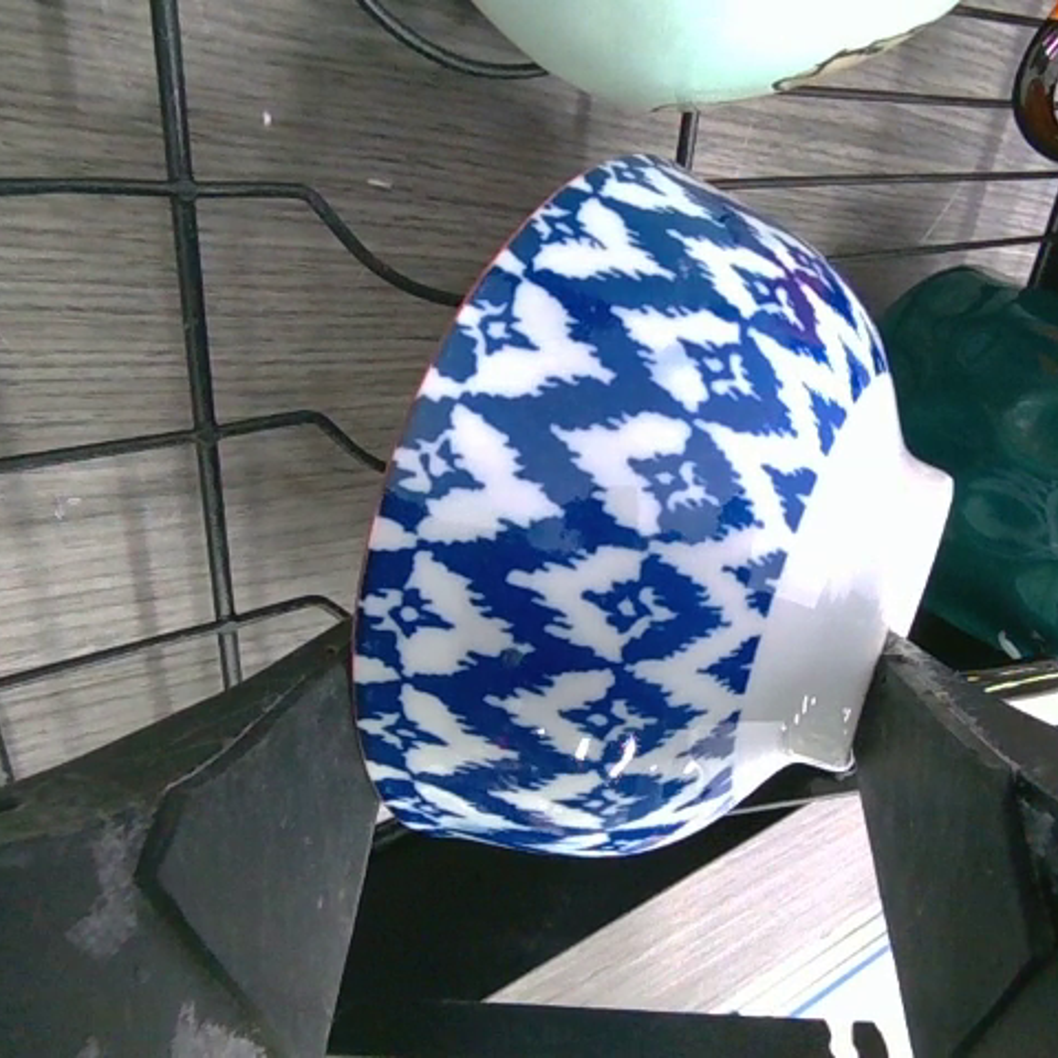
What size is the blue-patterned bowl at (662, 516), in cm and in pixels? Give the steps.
Physical span ≈ 8.8 cm
Edges: (519, 846), (782, 232)
Span in pixels = √((782 − 519)² + (846 − 232)²) = 668 px
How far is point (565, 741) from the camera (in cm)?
11.2
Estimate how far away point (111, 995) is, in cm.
7.0
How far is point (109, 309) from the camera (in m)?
0.149
